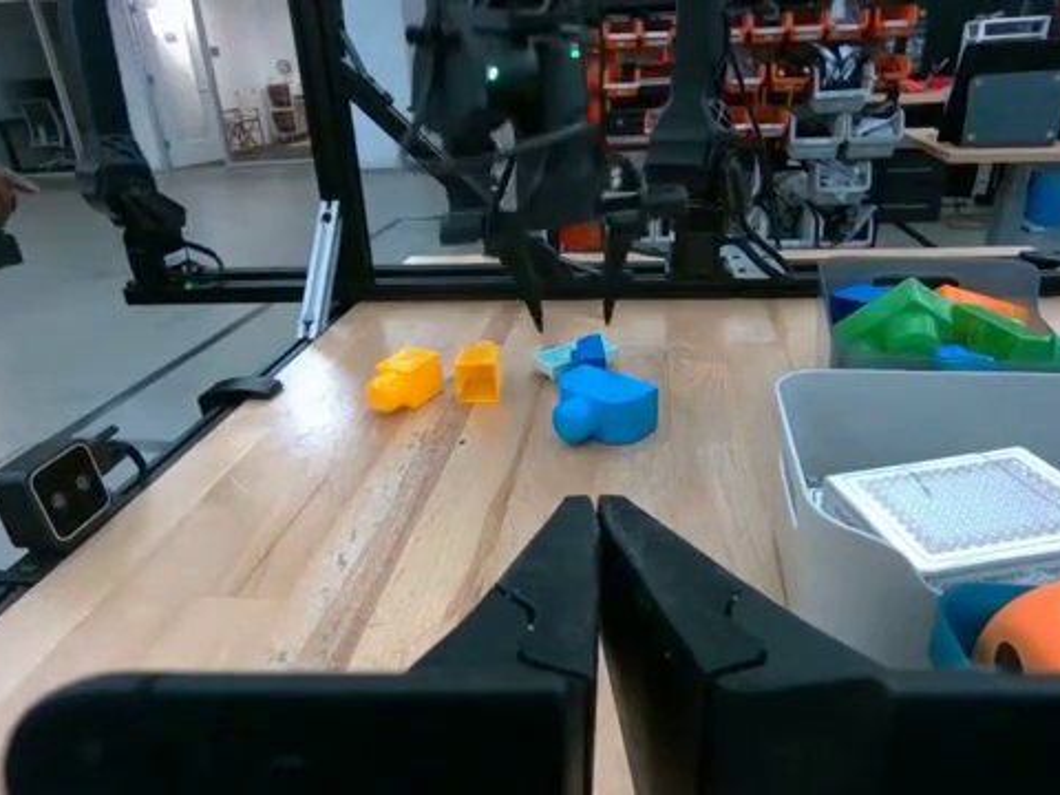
The span of the small yellow plastic brick located at <407, 385> from edge to edge is 5.4 centimetres.
